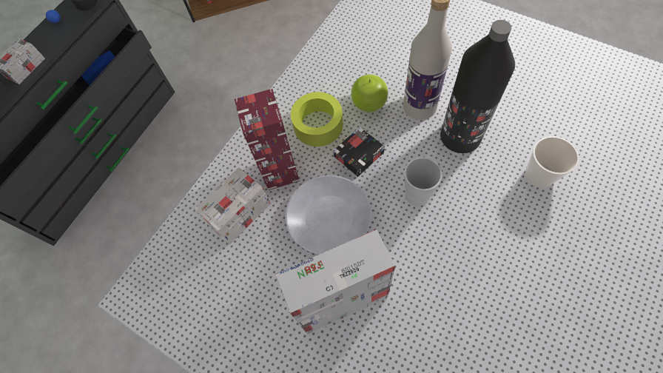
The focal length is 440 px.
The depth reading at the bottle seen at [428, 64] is 82 centimeters.
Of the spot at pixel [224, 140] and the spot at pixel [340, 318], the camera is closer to the spot at pixel [340, 318].
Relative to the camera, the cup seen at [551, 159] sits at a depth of 89 centimeters.
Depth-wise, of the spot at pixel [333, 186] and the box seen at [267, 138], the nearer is the box seen at [267, 138].
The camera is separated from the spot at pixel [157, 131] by 201 centimeters.
